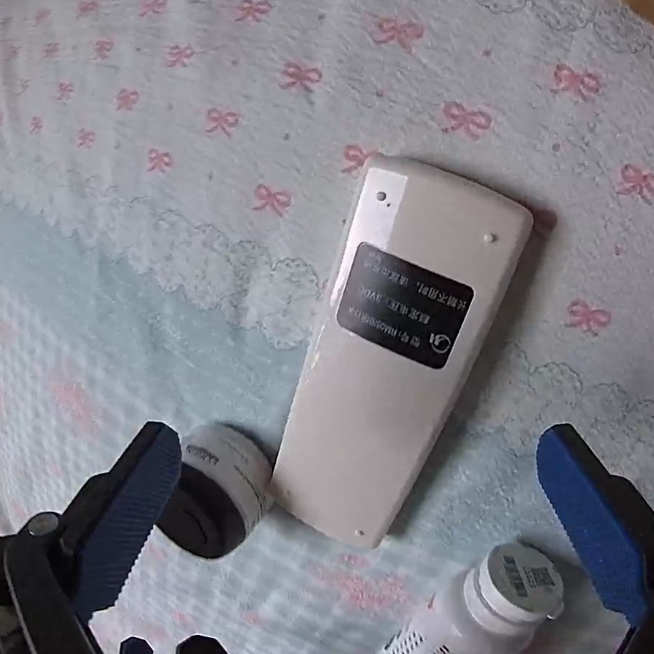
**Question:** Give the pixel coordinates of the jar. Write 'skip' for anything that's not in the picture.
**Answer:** x=219, y=489

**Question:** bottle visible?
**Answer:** yes

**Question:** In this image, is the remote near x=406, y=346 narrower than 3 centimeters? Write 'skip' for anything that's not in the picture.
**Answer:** no

